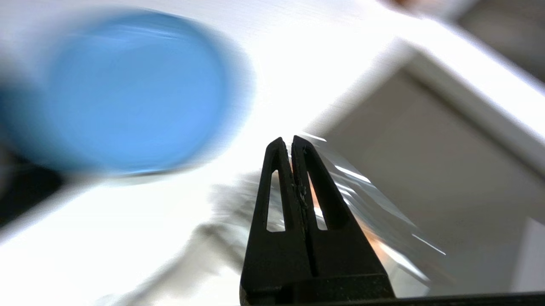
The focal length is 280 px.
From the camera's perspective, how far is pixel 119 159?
271mm
